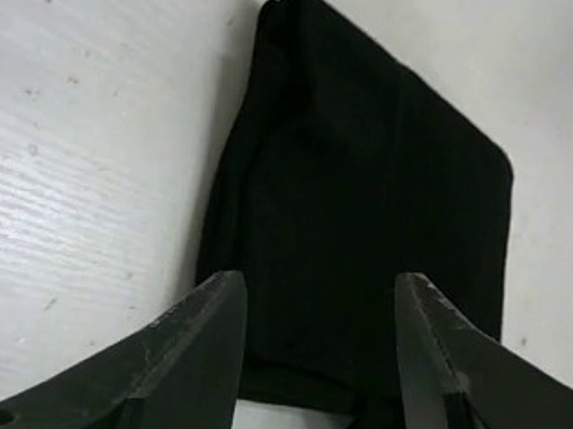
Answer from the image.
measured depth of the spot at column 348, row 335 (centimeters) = 30
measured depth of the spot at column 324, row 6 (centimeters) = 28
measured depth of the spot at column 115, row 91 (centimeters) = 23
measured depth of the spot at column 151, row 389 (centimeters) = 9
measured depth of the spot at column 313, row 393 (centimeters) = 29
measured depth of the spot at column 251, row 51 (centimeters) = 28
